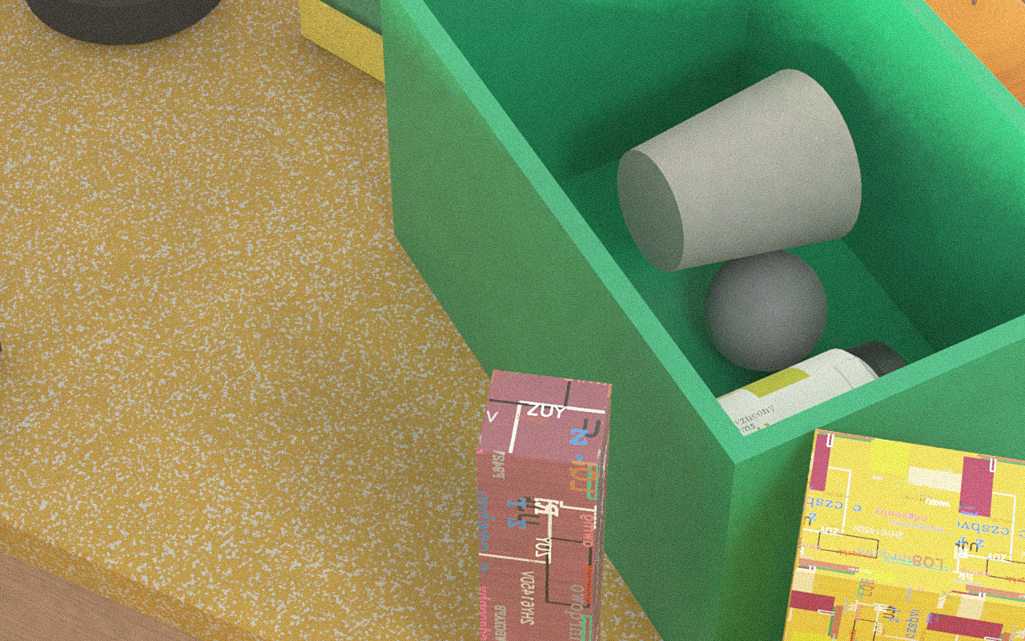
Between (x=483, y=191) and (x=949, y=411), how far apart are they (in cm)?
22.5

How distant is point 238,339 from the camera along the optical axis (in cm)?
112.7

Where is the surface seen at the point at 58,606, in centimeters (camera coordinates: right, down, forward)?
(-40.7, 25.6, 213.8)

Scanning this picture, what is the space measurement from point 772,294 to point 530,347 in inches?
4.55

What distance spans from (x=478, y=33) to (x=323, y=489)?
21.8cm

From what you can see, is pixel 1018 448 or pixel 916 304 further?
pixel 916 304

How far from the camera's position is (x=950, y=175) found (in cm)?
104.2

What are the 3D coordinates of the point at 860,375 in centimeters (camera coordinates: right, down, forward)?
(15.0, 2.4, 102.6)

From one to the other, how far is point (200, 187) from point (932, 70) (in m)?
0.377

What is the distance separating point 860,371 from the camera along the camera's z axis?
1028 millimetres

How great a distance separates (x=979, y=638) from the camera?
2.747 feet

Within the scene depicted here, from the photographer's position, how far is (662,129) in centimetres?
119.8

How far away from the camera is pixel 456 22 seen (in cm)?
107.1

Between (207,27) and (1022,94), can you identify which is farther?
(207,27)

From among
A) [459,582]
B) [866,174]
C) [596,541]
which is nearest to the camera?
[596,541]

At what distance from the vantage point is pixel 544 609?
3.059 feet

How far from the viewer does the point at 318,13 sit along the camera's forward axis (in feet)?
4.049
